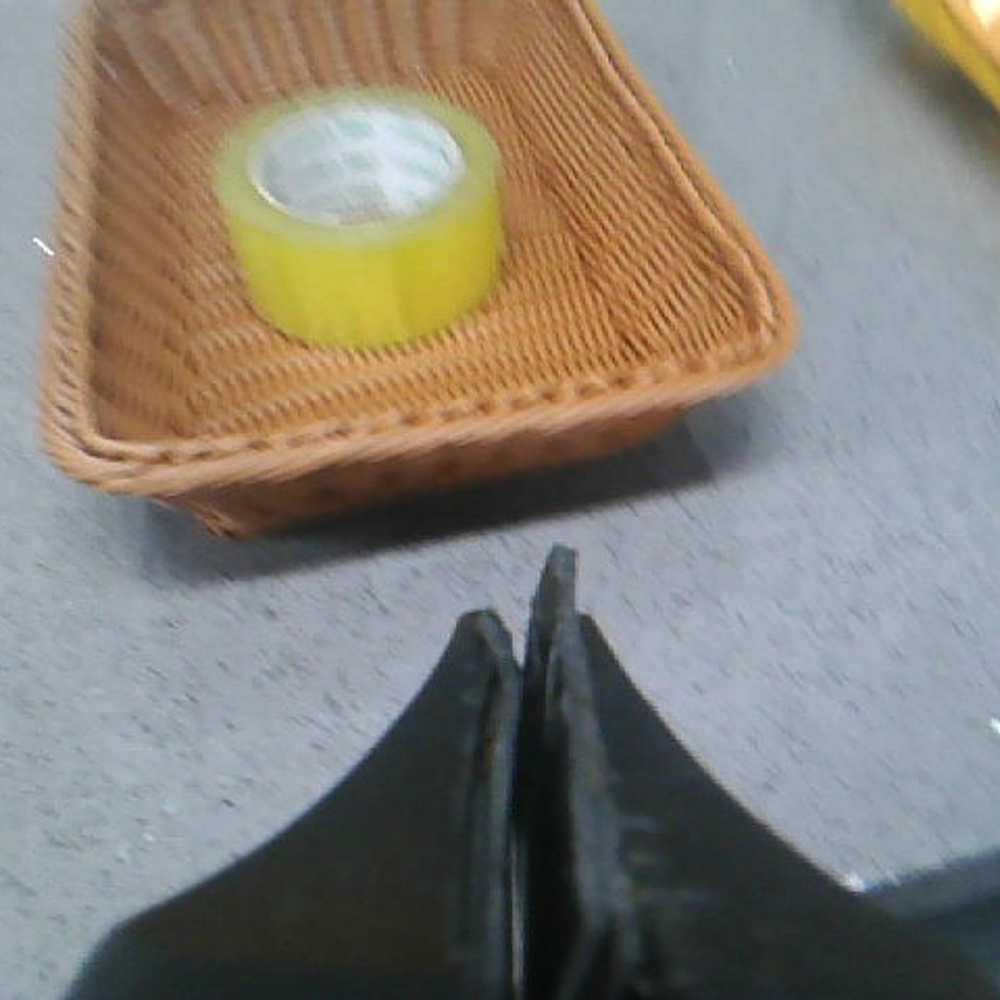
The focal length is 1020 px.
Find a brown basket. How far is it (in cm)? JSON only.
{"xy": [640, 307], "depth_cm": 40.9}
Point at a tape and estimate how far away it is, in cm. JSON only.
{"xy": [357, 196], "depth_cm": 45.2}
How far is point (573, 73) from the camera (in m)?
0.480
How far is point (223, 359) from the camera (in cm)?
40.3
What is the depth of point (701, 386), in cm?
32.1
